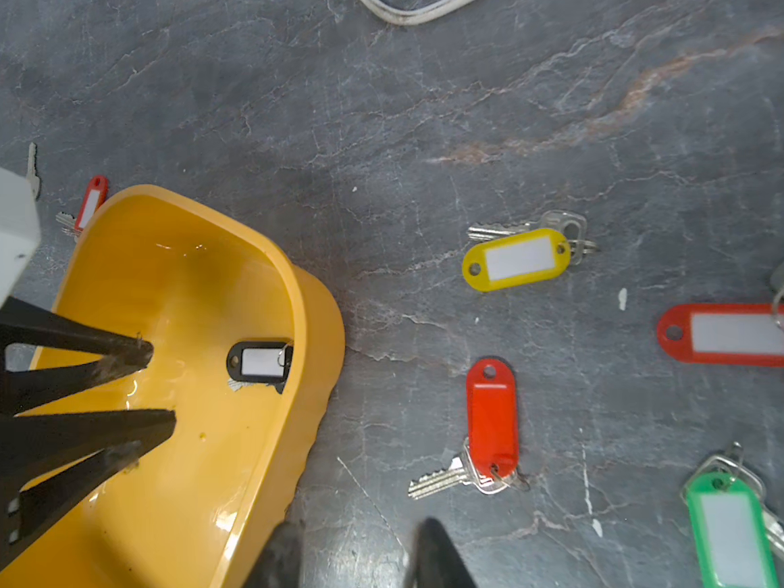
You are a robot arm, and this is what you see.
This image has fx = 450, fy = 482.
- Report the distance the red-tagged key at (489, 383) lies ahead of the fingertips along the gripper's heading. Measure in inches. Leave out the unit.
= 4.2
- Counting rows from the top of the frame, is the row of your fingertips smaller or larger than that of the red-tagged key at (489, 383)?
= larger
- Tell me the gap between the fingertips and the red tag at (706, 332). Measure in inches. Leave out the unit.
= 6.5
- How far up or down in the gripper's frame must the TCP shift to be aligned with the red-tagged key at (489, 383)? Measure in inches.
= down by 2.0
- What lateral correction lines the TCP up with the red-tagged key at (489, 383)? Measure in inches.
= right by 2.4
